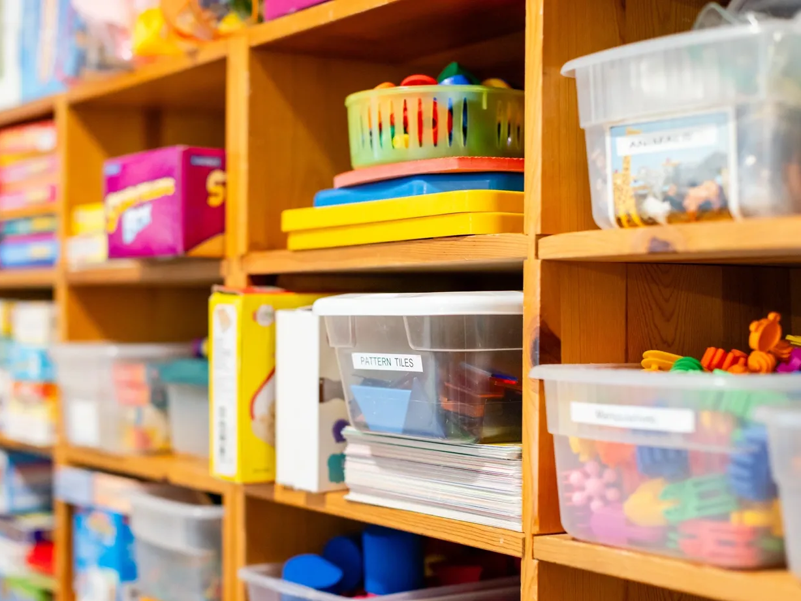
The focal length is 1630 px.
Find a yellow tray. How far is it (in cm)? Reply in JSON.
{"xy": [403, 209], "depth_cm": 206.5}
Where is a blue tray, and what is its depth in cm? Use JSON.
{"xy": [421, 187], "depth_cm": 207.4}
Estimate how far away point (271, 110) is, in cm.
240.3
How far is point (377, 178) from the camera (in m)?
2.13
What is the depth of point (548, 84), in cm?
190.3
